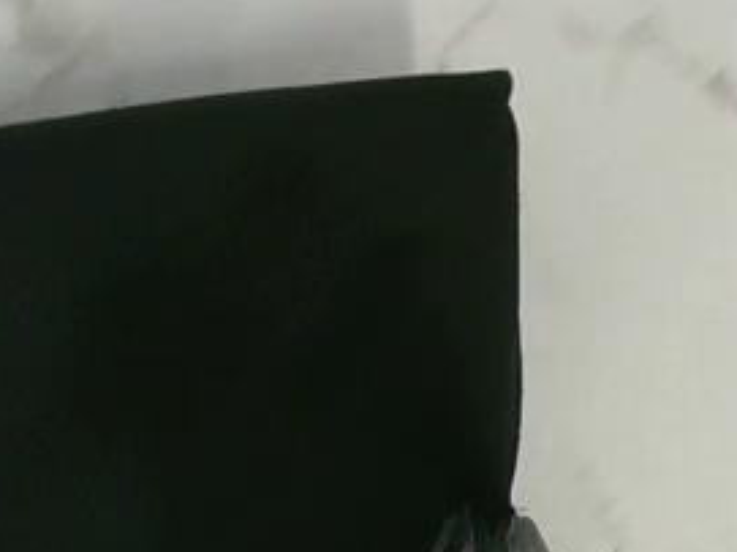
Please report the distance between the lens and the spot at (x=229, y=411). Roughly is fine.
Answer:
about 15 centimeters
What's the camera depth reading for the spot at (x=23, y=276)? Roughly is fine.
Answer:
about 14 centimeters
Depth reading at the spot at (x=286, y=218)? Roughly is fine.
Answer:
about 15 centimeters
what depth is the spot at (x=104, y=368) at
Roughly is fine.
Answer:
about 14 centimeters
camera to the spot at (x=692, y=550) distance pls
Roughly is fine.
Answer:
about 18 centimeters
